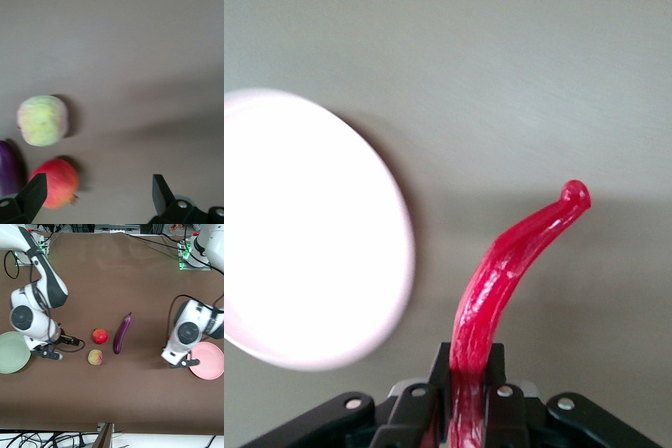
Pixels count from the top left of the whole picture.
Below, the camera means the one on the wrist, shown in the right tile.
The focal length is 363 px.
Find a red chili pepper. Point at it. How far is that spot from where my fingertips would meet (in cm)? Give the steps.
Where the fingertips would meet: at (470, 364), depth ≈ 16.4 cm
Red chili pepper: at (509, 261), depth ≈ 13.2 cm
Forward = object depth - fingertip depth = 13.2 - 16.4 = -3.2 cm
Right of the fingertips ≈ 1.6 cm
Down from the fingertips ≈ -5.0 cm
Distance = √(forward² + right² + down²) = √((-3.2)² + 1.6² + (-5.0)²) = 6.1 cm
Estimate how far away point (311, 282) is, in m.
0.280
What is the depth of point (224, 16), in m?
0.254
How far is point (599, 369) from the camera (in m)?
0.262
